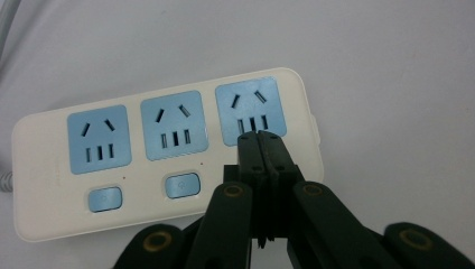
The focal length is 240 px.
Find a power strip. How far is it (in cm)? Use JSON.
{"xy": [121, 159], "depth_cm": 12.9}
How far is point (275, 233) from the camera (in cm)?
7.8
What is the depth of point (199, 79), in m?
0.166
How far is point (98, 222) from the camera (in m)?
0.125
